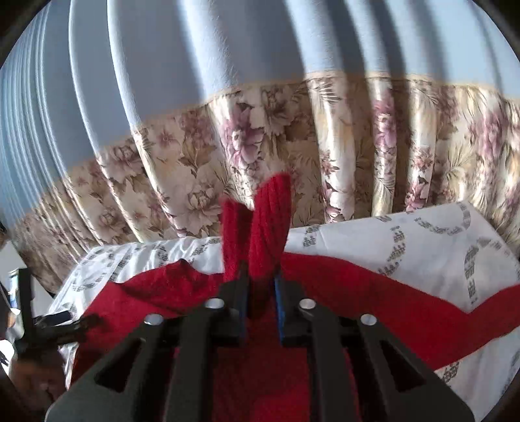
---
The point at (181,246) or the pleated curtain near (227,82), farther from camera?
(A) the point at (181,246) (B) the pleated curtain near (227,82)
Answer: A
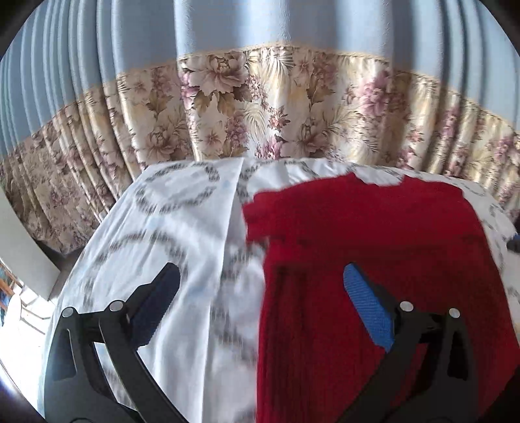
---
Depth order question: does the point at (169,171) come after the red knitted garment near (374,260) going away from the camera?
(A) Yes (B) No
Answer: A
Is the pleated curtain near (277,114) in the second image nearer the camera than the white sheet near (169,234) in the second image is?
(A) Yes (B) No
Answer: B
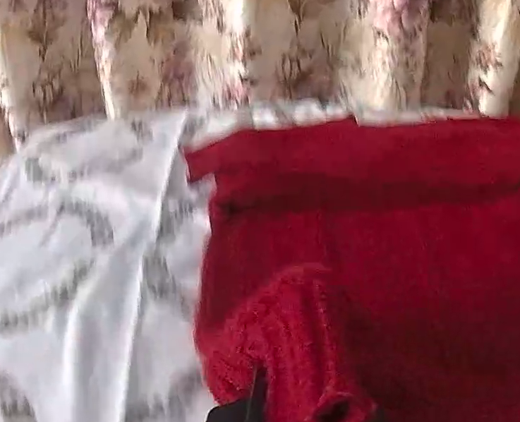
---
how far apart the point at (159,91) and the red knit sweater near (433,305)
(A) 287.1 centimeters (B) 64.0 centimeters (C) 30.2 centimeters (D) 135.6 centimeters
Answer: B
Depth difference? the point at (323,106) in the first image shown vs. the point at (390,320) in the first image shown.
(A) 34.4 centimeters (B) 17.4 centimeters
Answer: B
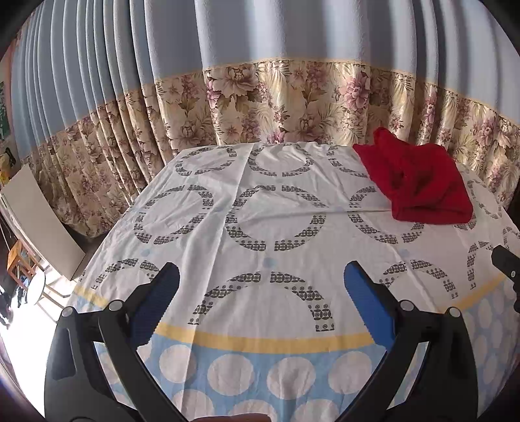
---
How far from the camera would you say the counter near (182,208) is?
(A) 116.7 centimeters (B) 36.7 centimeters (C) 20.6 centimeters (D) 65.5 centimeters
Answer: B
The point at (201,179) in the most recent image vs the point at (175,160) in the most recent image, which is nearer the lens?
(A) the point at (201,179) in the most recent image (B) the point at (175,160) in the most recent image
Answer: A
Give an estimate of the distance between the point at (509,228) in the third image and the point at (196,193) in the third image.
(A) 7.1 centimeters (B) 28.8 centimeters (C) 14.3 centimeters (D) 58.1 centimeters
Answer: B
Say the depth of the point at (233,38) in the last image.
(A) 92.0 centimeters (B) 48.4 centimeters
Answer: B
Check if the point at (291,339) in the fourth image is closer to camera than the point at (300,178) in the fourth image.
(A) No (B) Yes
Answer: B
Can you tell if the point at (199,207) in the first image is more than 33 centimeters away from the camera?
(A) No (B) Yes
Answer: B
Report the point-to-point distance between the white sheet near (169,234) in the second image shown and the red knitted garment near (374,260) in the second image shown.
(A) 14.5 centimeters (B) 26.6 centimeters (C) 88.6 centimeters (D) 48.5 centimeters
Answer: B
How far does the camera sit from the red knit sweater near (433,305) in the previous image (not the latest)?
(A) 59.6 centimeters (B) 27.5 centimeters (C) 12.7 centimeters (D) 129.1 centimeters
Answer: B
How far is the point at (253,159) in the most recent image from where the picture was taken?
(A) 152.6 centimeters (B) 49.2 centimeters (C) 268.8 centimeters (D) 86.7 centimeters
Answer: B
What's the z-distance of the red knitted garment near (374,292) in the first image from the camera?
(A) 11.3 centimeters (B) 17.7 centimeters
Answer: B
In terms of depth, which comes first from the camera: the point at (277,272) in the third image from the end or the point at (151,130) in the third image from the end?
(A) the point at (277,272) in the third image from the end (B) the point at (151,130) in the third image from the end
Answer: A
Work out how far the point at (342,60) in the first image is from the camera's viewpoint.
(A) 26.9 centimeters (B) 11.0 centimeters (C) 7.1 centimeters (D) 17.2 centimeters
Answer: A
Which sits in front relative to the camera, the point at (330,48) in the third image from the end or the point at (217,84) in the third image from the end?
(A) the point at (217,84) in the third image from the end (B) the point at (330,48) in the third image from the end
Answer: B
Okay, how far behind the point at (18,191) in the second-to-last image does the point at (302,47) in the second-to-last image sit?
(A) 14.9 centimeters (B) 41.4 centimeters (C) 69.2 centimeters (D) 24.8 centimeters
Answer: D
